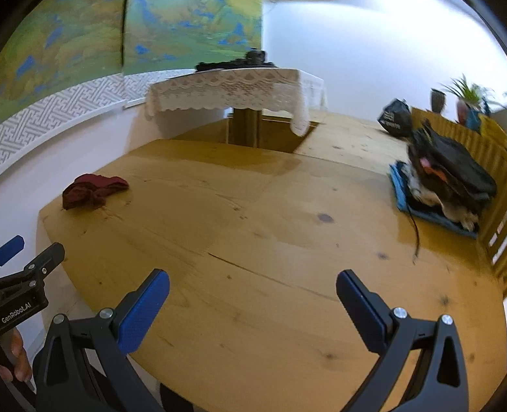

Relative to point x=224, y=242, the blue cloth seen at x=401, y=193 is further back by 8.6 cm.
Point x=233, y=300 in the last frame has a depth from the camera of 22.9 cm.
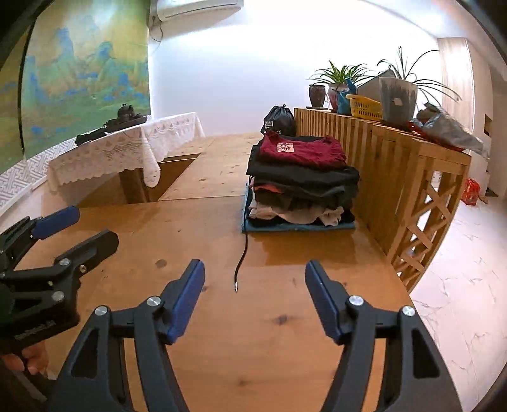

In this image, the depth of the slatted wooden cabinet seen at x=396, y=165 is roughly 32.1 cm.
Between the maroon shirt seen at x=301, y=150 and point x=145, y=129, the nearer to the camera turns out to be the maroon shirt seen at x=301, y=150.
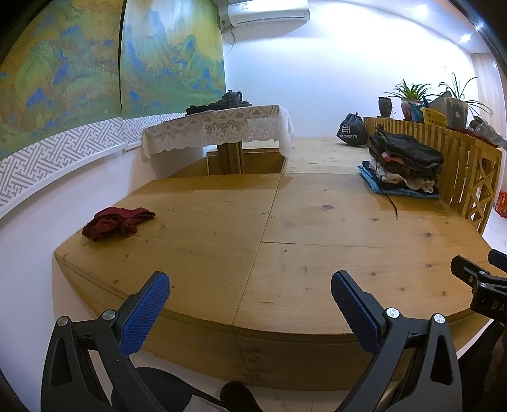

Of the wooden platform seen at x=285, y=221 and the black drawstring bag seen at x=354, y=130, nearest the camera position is the wooden platform.
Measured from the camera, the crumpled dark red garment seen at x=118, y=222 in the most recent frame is 43.4 cm away.
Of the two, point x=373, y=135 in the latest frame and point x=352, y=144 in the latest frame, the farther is point x=352, y=144 in the latest frame.
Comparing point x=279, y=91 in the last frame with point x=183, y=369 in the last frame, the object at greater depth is point x=279, y=91 in the last frame.
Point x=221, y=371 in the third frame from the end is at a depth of 15.3 cm.
